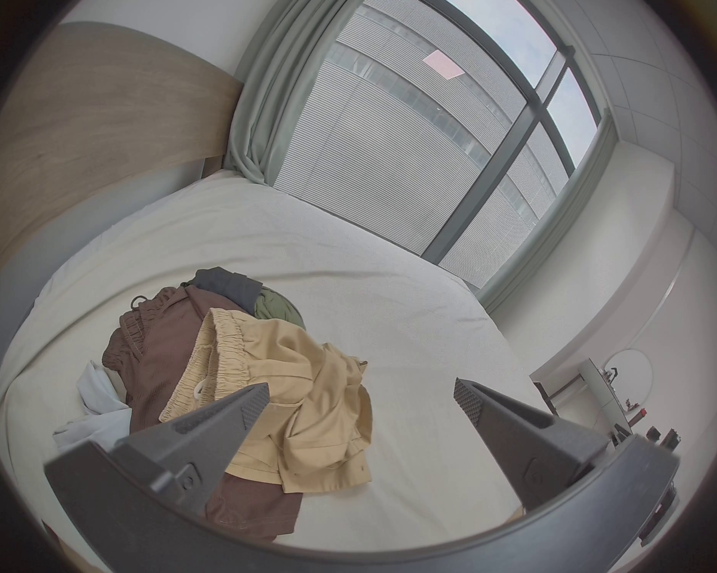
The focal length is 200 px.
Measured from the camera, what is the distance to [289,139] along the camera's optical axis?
2.863 feet

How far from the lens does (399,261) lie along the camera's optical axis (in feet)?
3.629

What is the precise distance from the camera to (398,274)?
949 mm

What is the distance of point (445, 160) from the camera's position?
116.2cm

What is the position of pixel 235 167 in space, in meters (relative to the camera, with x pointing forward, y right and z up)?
(0.861, -0.659, 0.638)

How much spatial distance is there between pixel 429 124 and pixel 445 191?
0.486 meters

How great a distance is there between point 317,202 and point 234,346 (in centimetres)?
119.9

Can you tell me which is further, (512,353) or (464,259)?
(464,259)

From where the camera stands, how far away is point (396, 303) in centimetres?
71.5

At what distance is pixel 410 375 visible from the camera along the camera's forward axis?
0.481m

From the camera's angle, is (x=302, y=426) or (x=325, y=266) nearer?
(x=302, y=426)

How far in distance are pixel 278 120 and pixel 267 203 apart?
0.441 meters

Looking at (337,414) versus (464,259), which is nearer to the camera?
(337,414)

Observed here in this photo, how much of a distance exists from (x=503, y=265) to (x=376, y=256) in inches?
57.28

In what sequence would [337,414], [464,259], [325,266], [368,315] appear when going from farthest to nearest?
[464,259] → [325,266] → [368,315] → [337,414]

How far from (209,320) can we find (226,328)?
6.6 cm

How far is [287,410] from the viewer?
18.1cm

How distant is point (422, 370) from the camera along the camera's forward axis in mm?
517

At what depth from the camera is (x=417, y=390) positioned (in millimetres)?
453

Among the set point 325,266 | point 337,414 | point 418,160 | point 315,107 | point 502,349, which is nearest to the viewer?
point 337,414

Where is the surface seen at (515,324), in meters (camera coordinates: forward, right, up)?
(1.672, 1.583, -0.387)

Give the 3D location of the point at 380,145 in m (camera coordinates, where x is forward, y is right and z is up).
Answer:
(1.051, 0.136, 0.860)

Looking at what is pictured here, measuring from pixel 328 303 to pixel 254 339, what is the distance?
0.323 meters
